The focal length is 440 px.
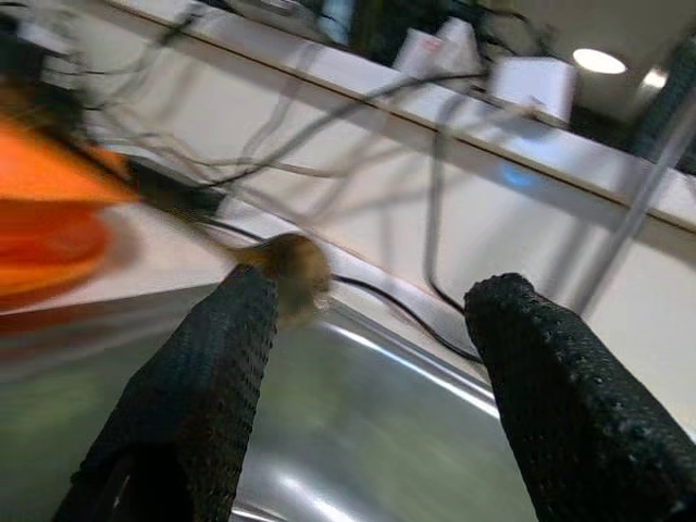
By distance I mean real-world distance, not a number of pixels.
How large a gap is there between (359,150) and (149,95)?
1.125 ft

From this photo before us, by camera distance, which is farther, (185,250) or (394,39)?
(394,39)

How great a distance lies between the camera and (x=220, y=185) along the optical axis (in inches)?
20.98

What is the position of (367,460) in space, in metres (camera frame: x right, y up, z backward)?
(0.019, -0.186, -0.396)

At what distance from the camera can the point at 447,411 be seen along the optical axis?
377 millimetres

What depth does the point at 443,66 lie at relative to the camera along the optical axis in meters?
0.451

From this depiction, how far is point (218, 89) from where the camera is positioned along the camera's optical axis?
57.6 centimetres

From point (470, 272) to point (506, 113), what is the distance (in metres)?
0.168

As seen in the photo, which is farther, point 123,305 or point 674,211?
point 674,211

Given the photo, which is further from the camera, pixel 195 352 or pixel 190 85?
pixel 190 85

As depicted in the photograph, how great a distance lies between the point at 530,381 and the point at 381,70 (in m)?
0.446

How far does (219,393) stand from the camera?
0.065 metres

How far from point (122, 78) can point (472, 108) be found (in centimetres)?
52.1

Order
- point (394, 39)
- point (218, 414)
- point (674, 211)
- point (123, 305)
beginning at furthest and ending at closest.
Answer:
point (394, 39)
point (674, 211)
point (123, 305)
point (218, 414)

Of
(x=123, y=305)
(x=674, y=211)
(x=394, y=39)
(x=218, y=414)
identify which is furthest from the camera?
(x=394, y=39)

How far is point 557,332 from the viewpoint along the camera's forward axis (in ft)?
0.238

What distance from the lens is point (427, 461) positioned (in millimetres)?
380

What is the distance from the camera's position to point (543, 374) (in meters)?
0.071

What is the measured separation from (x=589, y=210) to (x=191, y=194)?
0.436m

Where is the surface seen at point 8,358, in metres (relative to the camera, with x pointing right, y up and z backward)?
(-0.151, -0.045, -0.194)

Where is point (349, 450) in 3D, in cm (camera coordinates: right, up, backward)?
(0.3, -17.8, -39.9)

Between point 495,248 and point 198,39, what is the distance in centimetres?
47.1

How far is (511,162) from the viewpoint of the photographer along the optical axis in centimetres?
44.4
